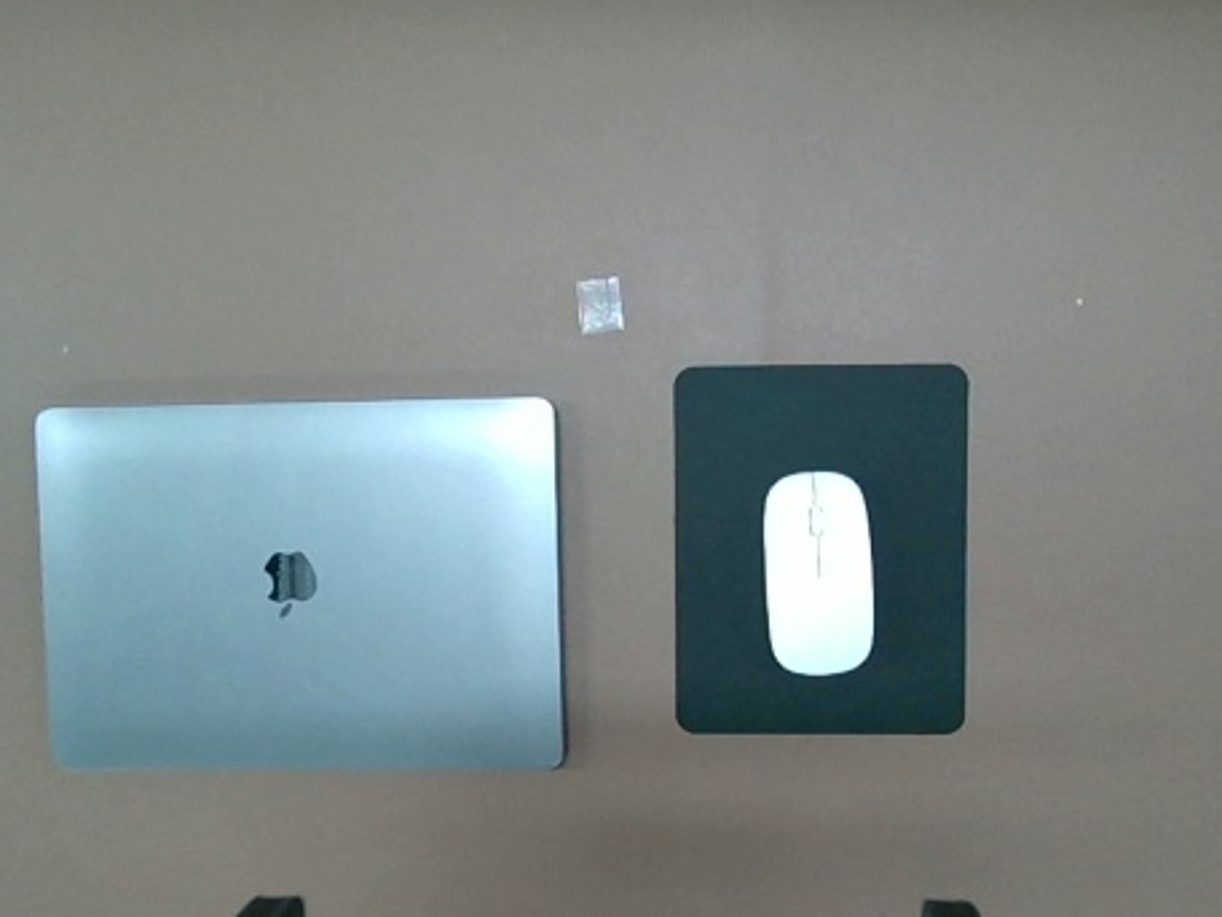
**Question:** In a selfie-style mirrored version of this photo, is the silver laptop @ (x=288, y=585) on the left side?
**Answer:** No

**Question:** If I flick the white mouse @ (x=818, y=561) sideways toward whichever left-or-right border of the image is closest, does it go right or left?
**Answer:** Right

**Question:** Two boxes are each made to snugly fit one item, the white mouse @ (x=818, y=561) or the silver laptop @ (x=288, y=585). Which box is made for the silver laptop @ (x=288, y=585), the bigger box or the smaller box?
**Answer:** The bigger box

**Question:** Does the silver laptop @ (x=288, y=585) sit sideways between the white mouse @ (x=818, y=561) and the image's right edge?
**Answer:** No

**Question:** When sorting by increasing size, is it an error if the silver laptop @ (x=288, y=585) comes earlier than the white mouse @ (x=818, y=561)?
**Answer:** Yes

